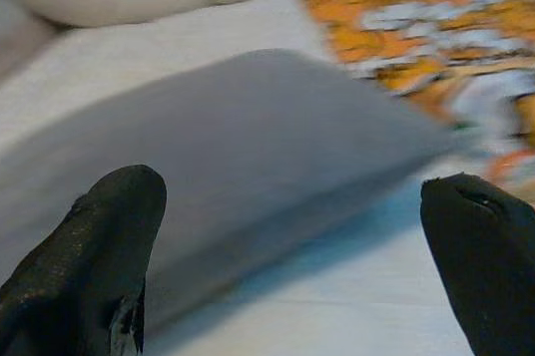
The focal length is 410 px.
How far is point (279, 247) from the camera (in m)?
0.329
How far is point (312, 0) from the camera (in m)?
1.003
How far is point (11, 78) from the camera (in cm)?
92.7
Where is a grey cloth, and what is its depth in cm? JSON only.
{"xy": [270, 147], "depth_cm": 30.3}
